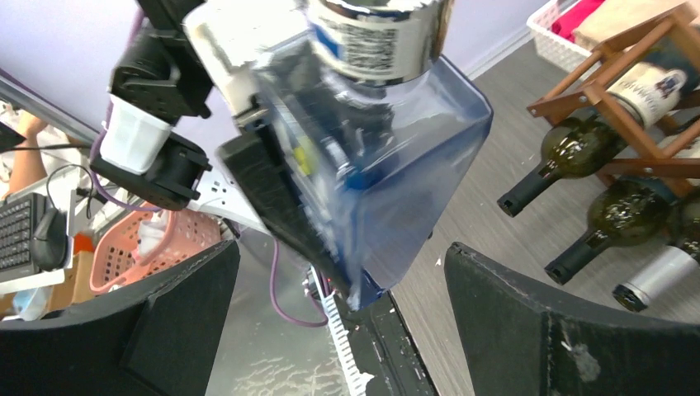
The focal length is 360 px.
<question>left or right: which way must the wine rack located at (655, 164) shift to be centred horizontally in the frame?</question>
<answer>left</answer>
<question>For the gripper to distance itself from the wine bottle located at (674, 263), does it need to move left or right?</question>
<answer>left</answer>
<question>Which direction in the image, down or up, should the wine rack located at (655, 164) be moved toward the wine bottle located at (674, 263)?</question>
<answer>down</answer>
